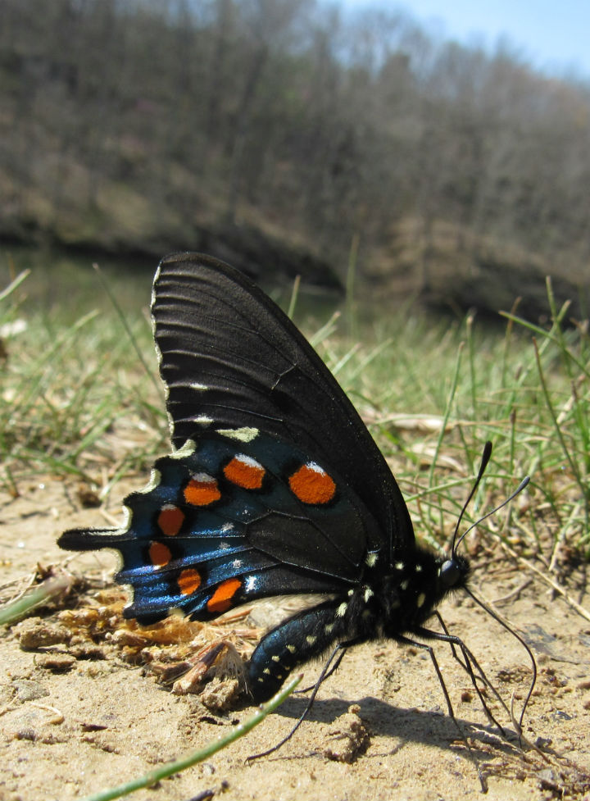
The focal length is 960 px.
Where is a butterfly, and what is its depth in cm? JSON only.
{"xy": [269, 486], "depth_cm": 11.6}
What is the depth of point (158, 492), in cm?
11.5
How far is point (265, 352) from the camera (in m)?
0.115
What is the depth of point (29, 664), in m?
0.110
